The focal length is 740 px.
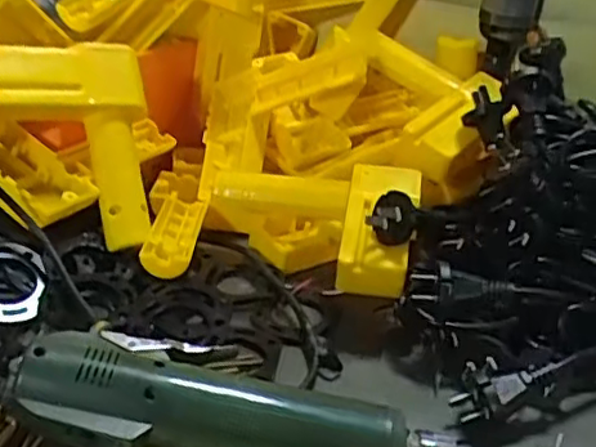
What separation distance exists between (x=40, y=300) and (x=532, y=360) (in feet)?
0.981

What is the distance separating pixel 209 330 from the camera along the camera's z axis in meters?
0.456

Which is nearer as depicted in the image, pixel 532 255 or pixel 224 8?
pixel 532 255

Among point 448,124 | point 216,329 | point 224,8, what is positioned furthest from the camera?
point 224,8

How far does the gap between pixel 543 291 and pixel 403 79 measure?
0.238 m

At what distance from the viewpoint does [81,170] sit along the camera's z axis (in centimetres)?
54.9

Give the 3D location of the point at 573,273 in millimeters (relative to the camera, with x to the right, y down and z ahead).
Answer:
(174, 32, 468)

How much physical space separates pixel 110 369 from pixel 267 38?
422 millimetres

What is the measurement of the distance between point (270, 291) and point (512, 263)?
0.528 feet

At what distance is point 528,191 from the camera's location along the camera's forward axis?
0.471 metres

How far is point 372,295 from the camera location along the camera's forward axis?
45.9 centimetres

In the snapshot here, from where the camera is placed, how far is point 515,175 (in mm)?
464

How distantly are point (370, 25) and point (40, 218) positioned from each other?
335 millimetres

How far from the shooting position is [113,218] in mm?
514

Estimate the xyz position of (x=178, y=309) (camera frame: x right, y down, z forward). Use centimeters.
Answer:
(-7.5, 5.4, 46.7)

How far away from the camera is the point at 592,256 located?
47.4 cm

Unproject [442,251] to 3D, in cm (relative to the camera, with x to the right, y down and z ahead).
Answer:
(9.9, 2.0, 51.1)

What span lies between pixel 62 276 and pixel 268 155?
0.231 meters

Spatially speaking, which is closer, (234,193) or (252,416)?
(252,416)

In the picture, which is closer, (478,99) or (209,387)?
(209,387)

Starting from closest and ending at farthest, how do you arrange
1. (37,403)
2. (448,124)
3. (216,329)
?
(37,403), (216,329), (448,124)

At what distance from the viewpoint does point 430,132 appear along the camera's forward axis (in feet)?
1.702

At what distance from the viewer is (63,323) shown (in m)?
0.445
